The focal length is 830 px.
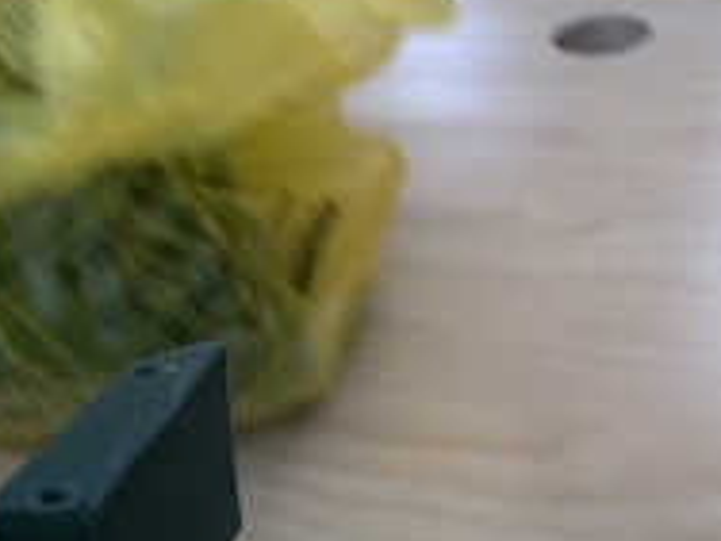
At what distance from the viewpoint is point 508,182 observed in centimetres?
32.3

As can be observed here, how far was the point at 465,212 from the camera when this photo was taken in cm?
31.1

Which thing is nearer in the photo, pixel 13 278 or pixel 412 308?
pixel 13 278

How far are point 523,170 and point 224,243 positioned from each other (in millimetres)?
156

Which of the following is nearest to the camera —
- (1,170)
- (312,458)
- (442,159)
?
(1,170)

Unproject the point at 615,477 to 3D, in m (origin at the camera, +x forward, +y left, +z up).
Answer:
(0.201, -0.064, -0.052)

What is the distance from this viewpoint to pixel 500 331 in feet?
0.833

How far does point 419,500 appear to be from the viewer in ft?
0.687

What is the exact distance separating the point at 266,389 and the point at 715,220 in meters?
0.162

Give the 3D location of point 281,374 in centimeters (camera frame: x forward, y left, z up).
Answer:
(22.7, 2.0, -2.8)

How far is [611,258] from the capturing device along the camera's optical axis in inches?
10.67

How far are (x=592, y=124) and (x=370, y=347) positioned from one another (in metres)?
0.151

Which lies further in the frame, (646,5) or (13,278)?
(646,5)

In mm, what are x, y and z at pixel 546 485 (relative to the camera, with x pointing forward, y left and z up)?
(204, -47, -54)

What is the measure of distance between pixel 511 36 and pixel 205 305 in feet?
0.929

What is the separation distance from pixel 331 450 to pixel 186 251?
0.068 meters

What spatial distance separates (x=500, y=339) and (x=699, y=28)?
238 mm

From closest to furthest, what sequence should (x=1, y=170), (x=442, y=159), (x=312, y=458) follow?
(x=1, y=170)
(x=312, y=458)
(x=442, y=159)

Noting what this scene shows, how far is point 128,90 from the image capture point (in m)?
0.179

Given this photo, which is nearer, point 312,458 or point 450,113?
point 312,458

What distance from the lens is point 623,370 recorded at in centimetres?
23.0

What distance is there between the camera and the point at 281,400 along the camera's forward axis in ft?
0.767

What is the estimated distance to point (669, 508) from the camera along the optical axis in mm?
190
